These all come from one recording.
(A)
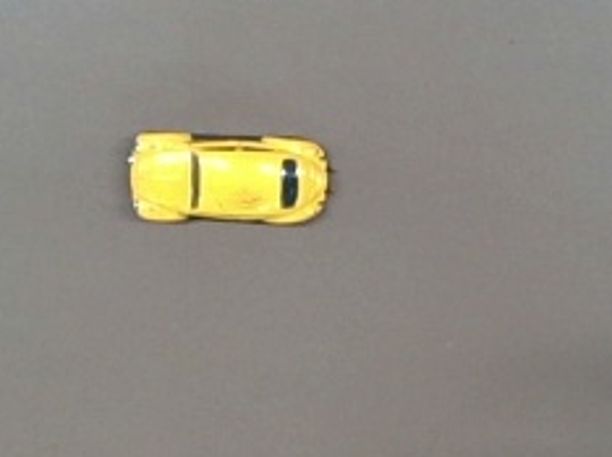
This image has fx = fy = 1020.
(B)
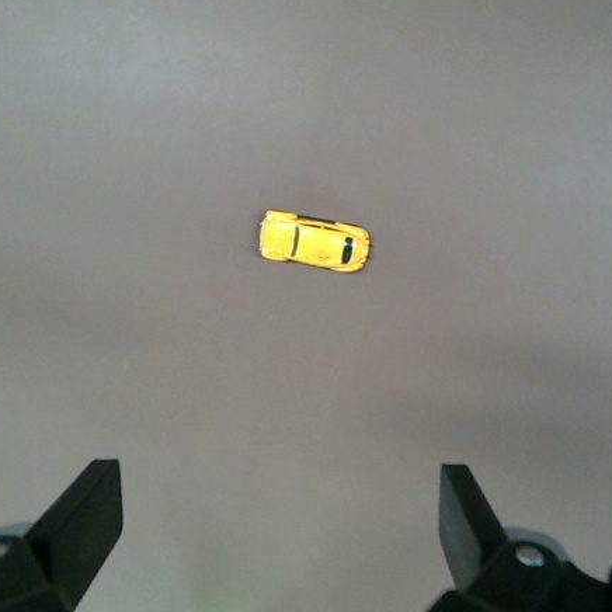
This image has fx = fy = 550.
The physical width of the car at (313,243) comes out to 4.3 cm.
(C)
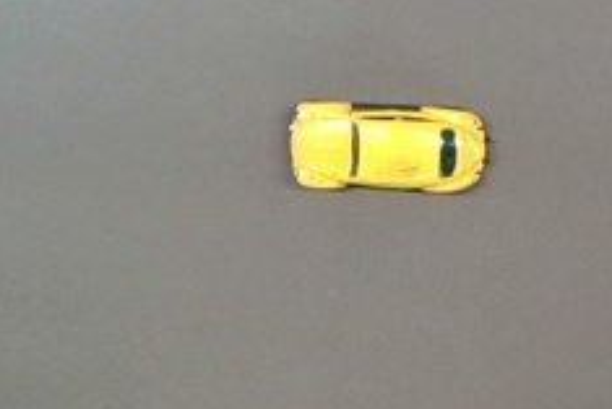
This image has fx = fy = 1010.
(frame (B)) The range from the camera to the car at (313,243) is 50.5 cm.
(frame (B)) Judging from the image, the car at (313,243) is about 10.8 cm long.
